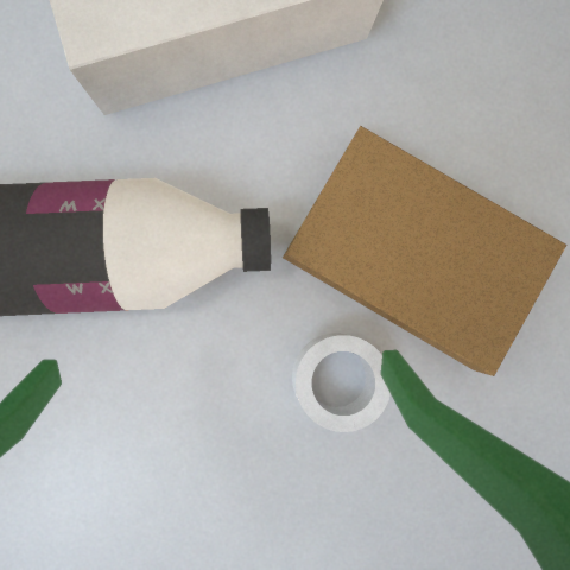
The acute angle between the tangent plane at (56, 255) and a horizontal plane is 15 degrees.
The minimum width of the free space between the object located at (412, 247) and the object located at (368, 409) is 1.7 cm.
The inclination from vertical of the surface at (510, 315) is 90 degrees.
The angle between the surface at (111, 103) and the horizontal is 90 degrees.
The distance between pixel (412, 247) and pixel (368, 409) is 8.4 cm.
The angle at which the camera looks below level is 85 degrees.
